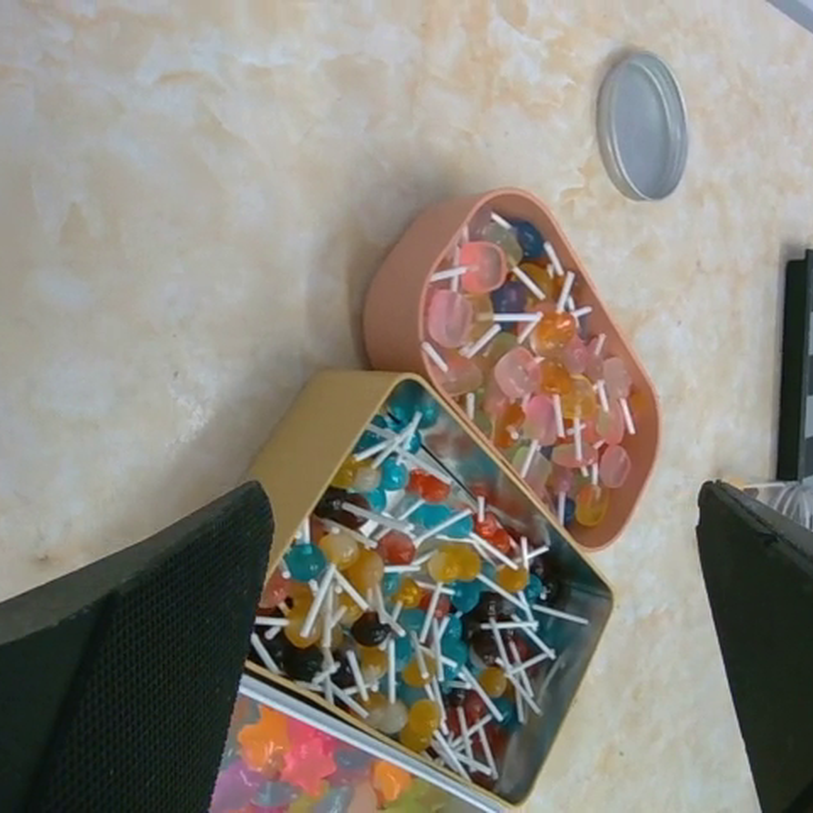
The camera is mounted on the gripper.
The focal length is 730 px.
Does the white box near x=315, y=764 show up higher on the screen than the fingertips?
No.
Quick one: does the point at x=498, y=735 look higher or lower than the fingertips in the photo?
Lower.
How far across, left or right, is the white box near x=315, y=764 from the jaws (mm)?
Left by 66 mm.
